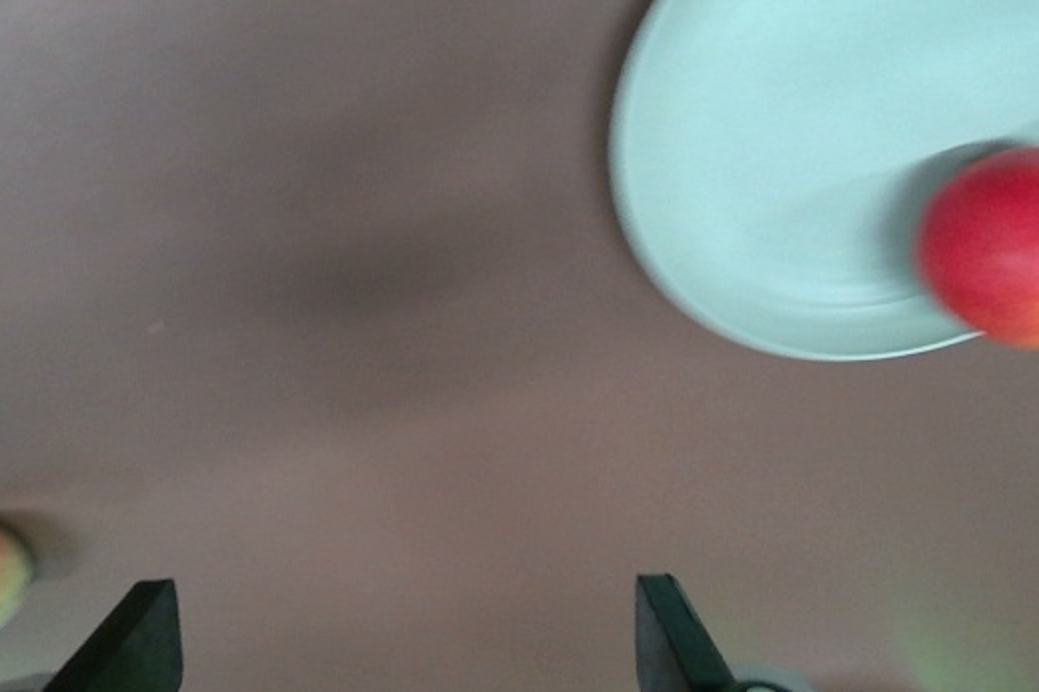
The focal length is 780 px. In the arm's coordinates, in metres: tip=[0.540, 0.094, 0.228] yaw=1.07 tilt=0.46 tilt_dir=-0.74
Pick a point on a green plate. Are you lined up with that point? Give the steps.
Green plate: pixel (883, 15)
Where the gripper would land: (486, 173)
Error right in the image ≈ 0.154 m
Error up in the image ≈ 0.073 m
Image right, in the arm's axes = (cos(yaw), sin(yaw)) = (cos(1.07), sin(1.07)) = (0.480, 0.877)
Image up, in the arm's axes = (-sin(yaw), cos(yaw)) = (-0.877, 0.480)
Move = error right · image right + error up · image up = 0.154 · (0.480, 0.877) + 0.073 · (-0.877, 0.480) = (0.010, 0.170) m
Goal = tip + move = (0.540, 0.094) + (0.010, 0.170) = (0.550, 0.264) m
Distance to move = √(0.010² + 0.170²) = 0.170 m
Lined up (within 0.02 m)? 0.170 ≥ 0.02, so no
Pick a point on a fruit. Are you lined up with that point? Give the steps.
Fruit: pixel (1007, 229)
Where the gripper would land: (486, 173)
Error right in the image ≈ 0.199 m
Error up in the image ≈ 0.007 m (measured in the arm's xy plane; from this camera angle, the point appears below the landing spot)
Image right, in the arm's axes = (cos(yaw), sin(yaw)) = (cos(1.07), sin(1.07)) = (0.480, 0.877)
Image up, in the arm's axes = (-sin(yaw), cos(yaw)) = (-0.877, 0.480)
Move = error right · image right + error up · image up = 0.199 · (0.480, 0.877) + 0.007 · (-0.877, 0.480) = (0.089, 0.178) m
Goal = tip + move = (0.540, 0.094) + (0.089, 0.178) = (0.629, 0.272) m
Distance to move = √(0.089² + 0.178²) = 0.199 m
Lined up (within 0.02 m)? 0.199 ≥ 0.02, so no
